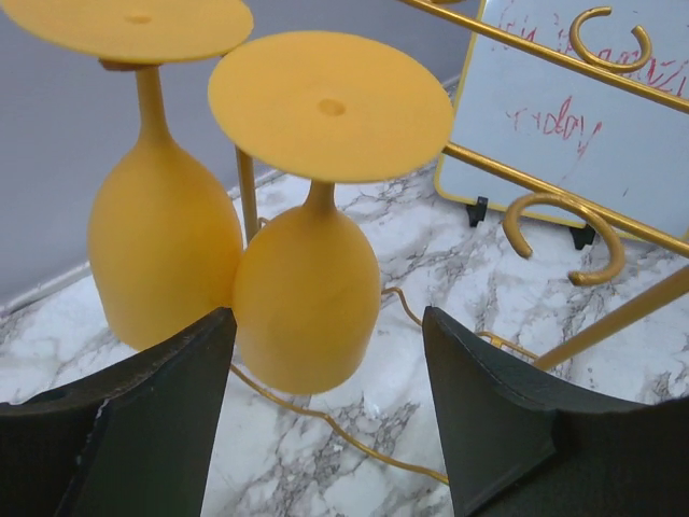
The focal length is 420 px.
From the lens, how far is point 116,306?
217mm

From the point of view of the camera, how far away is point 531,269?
0.539 m

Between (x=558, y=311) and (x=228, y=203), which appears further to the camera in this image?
(x=558, y=311)

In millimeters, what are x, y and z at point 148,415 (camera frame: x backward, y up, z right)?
(-85, -31, -41)

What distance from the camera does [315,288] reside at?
183 millimetres

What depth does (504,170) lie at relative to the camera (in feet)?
0.447

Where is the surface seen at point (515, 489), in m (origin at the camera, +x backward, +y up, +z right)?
(-0.071, -0.038, 0.028)

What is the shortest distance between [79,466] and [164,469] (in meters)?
0.032

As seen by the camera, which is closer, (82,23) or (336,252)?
(82,23)

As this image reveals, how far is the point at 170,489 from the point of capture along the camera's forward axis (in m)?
0.096

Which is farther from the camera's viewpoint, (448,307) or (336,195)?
(336,195)

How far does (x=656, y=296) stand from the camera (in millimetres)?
196

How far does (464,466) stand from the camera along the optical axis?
0.100 metres

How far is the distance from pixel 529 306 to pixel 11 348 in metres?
0.552

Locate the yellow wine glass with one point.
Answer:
(307, 302)

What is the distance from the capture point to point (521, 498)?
0.071m

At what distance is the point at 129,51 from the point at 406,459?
386 millimetres

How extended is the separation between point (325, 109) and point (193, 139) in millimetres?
373
